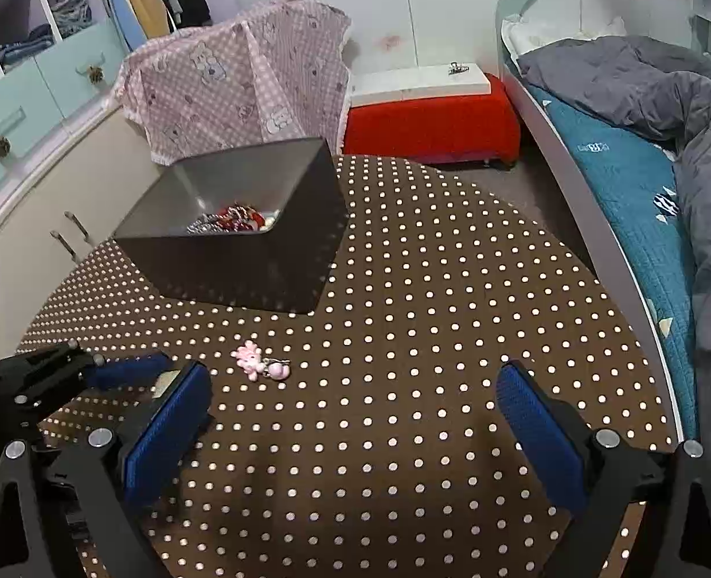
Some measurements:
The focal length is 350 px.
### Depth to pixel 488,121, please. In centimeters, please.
Depth: 118.1 cm.

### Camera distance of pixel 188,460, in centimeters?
Depth: 16.6 cm.

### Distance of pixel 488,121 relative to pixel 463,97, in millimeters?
My estimate is 136 mm.

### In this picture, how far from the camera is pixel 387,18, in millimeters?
1181 mm.

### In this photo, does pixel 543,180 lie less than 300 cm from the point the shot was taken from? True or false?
True

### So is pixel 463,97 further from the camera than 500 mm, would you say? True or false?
True

